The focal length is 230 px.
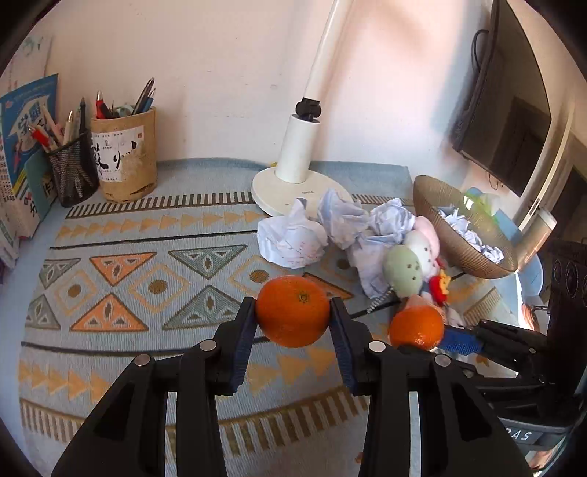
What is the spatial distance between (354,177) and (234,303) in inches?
14.56

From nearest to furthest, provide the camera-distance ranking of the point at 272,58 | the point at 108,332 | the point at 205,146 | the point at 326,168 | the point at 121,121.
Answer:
the point at 108,332
the point at 121,121
the point at 272,58
the point at 205,146
the point at 326,168

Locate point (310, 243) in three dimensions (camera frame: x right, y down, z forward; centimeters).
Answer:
(1.8, -0.1, 20.8)

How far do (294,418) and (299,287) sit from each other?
0.108 meters

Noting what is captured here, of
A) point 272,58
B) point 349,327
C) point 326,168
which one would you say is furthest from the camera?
point 326,168

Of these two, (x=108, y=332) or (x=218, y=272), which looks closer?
(x=108, y=332)

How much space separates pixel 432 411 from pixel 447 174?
752 mm

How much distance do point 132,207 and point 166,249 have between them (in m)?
0.101

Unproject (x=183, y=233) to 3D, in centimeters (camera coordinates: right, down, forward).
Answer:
(-12.3, -1.3, 23.9)

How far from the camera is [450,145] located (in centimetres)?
48.6

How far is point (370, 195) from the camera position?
417 millimetres

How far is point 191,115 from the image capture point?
0.284 metres

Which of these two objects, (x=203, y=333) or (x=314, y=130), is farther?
(x=314, y=130)

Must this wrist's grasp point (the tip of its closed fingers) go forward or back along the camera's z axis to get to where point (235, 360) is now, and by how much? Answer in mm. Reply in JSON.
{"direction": "back", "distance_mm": 57}

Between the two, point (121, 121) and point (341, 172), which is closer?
point (121, 121)

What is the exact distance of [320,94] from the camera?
261 mm

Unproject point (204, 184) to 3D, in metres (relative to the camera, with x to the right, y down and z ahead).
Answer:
(-0.130, -0.091, 0.316)

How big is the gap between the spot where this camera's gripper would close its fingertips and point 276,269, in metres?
0.104

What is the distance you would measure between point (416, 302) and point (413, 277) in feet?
0.100

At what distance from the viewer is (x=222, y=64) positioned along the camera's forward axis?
24.2cm

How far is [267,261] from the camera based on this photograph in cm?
23.8

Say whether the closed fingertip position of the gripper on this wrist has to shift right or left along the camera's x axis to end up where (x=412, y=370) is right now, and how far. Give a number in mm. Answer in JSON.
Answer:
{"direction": "right", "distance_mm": 45}

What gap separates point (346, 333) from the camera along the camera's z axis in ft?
0.289

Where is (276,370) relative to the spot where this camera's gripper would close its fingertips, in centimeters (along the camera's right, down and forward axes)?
(-1.1, 6.4, 2.7)

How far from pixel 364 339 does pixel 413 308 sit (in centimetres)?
6.6

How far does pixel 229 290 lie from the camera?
0.663 ft

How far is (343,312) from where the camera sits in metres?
0.103
